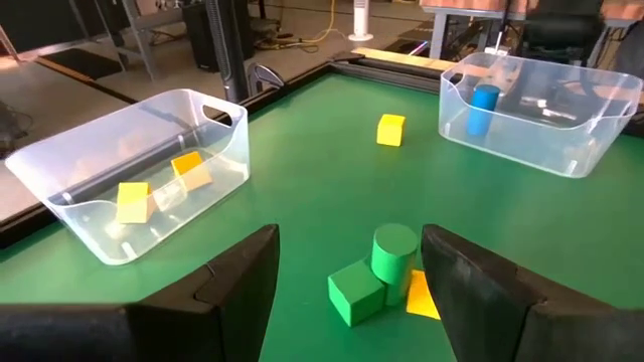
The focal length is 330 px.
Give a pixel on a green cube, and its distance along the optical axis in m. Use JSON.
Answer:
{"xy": [354, 295], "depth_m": 0.228}

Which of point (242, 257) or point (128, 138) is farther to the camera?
point (128, 138)

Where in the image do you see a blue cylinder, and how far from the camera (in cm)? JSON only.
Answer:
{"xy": [486, 107], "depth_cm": 40.7}

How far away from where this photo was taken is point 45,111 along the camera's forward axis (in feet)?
8.908

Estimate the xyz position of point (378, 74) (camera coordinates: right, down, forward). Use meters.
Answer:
(0.102, -0.204, 0.609)

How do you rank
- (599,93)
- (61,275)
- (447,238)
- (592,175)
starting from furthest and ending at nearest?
(599,93)
(592,175)
(61,275)
(447,238)

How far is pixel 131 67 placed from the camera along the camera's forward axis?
11.639 feet

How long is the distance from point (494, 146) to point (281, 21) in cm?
510.3

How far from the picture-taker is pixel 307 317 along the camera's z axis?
9.73 inches

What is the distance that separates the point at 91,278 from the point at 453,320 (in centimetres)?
31.4

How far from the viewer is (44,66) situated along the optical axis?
143.92 inches

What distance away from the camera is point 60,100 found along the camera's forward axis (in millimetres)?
2900

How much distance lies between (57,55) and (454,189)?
4.911 metres

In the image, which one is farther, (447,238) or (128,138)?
(128,138)

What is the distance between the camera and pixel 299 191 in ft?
1.207

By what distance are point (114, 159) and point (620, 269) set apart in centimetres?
50.8

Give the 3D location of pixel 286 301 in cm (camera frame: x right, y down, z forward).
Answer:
(-3.0, 9.3, 25.9)

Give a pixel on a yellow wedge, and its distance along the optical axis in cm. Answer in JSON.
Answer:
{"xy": [421, 298], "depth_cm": 24.6}

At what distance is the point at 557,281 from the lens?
263 millimetres

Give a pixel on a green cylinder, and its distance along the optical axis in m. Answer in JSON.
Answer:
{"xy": [395, 250], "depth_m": 0.218}

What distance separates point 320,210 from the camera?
1.122 ft
